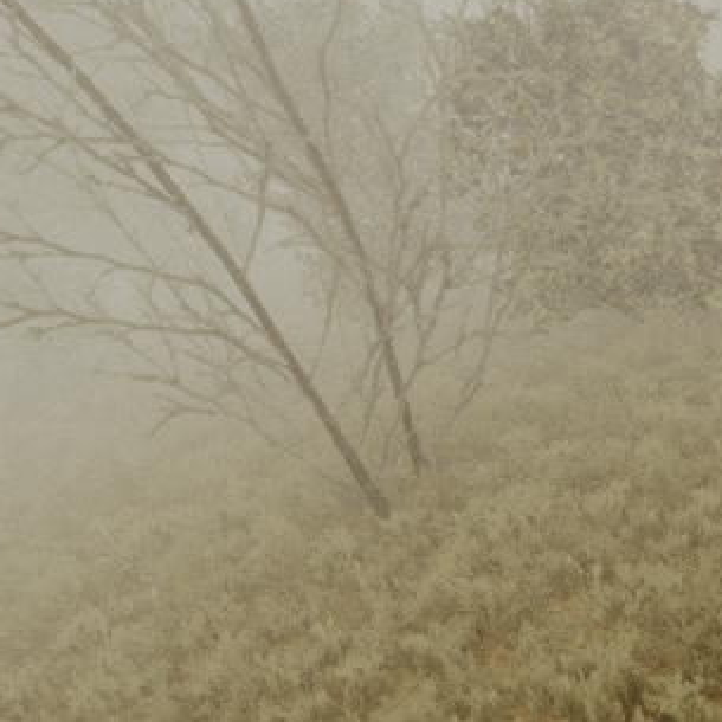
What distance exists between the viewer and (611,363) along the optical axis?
9.77 meters

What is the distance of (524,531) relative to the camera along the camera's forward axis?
21.5 feet

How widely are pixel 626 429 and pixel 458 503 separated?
1983 mm

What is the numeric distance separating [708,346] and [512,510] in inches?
202

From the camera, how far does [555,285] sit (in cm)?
942

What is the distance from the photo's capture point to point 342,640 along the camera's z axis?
6.25m

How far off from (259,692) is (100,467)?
7.11 m

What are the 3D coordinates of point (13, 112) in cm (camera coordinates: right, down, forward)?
(-232, -169, 585)

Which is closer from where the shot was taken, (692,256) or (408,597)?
(408,597)

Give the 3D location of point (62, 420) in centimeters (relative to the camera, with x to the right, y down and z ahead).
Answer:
(-588, 127, 1671)

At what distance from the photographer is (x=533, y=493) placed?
681 centimetres

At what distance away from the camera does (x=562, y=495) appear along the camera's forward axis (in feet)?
24.6

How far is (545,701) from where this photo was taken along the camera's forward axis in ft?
16.5

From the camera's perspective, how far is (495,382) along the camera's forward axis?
37.1 ft

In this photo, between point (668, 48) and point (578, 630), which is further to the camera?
point (668, 48)

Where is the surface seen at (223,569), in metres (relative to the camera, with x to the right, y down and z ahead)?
(-1.22, 1.96, 7.28)

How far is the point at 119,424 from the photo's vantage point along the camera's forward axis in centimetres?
1472

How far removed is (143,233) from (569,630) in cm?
1905

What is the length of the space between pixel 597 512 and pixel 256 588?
3.51 meters

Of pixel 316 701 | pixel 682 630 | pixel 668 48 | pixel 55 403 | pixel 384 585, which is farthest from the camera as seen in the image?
pixel 55 403

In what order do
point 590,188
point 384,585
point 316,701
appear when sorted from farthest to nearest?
point 590,188, point 384,585, point 316,701

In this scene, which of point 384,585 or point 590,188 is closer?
point 384,585

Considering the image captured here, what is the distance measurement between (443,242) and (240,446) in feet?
17.8
